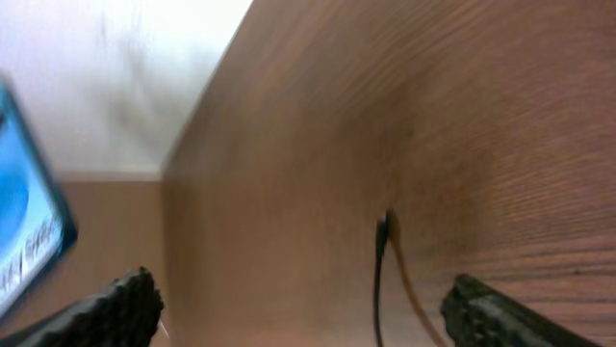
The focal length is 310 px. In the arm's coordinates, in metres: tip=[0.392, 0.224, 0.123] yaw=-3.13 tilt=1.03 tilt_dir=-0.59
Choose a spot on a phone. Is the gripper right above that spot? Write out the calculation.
Phone: pixel (37, 225)
Where the gripper would land: (498, 246)
Error right in the picture ≈ -0.140 m
Error up in the picture ≈ 0.011 m
Picture right, in the arm's axes = (cos(yaw), sin(yaw)) = (cos(-3.13), sin(-3.13)) = (-1.000, -0.012)
Picture up, in the arm's axes = (-sin(yaw), cos(yaw)) = (0.012, -1.000)
Move = error right × picture right + error up × picture up = -0.140 × (-1.000, -0.012) + 0.011 × (0.012, -1.000) = (0.140, -0.009) m
New position = tip + move = (0.392, 0.224) + (0.140, -0.009) = (0.532, 0.215) m
Distance to move = √(0.140² + (-0.009)²) = 0.140 m
Lined up (within 0.02 m)? 0.140 ≥ 0.02, so no
